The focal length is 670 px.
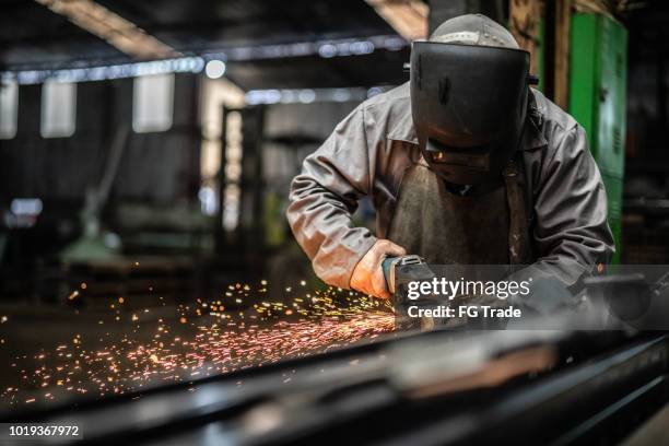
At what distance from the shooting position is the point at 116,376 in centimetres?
155

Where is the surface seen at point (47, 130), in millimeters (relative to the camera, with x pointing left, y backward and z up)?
(4844, -11320, 1559)

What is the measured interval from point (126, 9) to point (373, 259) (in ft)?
5.35

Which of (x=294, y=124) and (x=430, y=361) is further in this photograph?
(x=294, y=124)

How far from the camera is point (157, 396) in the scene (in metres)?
0.92

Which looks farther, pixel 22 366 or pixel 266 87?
pixel 266 87

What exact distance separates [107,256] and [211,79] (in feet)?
14.6

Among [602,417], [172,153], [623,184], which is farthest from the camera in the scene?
[172,153]

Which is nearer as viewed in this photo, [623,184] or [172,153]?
[623,184]

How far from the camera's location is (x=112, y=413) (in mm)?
749

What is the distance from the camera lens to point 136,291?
228 inches

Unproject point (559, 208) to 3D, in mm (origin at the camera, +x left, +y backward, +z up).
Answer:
(-462, -1379, 30)

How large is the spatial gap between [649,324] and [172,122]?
974 cm

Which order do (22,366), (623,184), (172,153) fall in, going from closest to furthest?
(623,184) < (22,366) < (172,153)

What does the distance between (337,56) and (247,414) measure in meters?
7.89

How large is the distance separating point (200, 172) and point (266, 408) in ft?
30.3

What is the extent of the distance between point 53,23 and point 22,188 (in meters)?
9.99

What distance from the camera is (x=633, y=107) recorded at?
7.15 ft

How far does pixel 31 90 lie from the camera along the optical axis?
33.3 ft

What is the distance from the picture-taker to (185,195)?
9.90m

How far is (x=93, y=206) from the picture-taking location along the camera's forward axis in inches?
264

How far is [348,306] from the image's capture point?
182 cm

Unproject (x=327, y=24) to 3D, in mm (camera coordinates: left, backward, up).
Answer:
(74, -6984, 2066)
